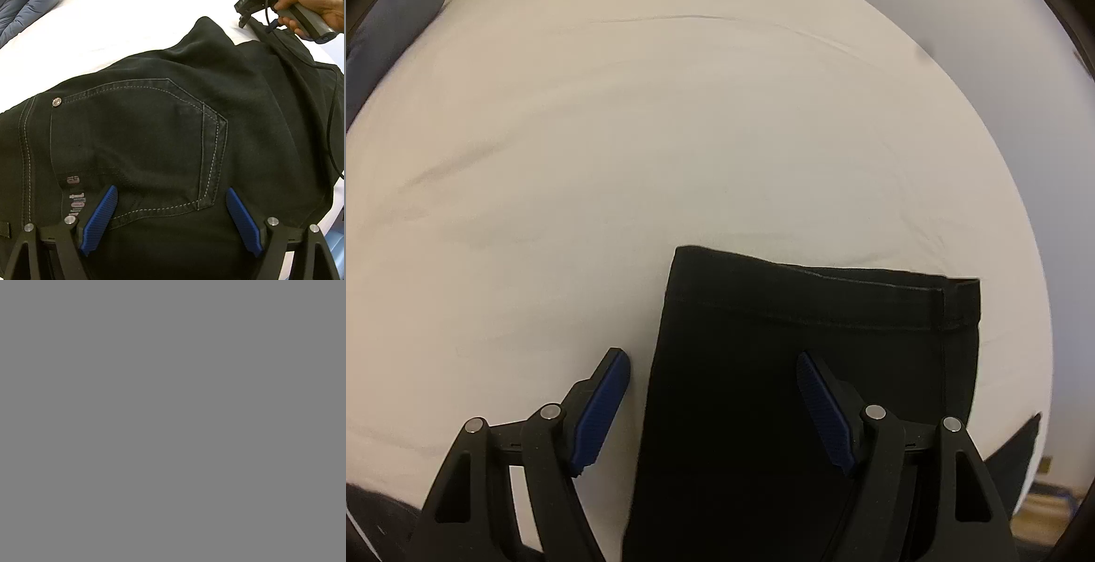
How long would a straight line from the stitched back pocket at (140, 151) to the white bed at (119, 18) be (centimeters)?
About 38.3 centimetres.
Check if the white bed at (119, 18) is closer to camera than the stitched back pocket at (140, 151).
No.
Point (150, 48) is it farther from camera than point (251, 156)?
Yes.
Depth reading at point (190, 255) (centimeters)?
About 8.8 centimetres.
